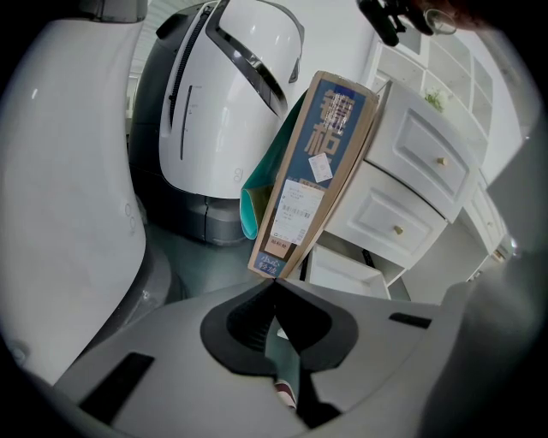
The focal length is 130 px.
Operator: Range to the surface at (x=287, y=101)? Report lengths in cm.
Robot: 47.9 cm
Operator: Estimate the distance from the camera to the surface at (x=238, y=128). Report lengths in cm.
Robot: 33.4 cm
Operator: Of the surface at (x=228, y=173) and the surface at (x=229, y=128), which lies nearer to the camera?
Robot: The surface at (x=229, y=128)
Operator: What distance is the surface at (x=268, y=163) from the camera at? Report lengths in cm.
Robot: 36.7 cm
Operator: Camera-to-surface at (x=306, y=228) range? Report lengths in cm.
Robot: 36.2 cm
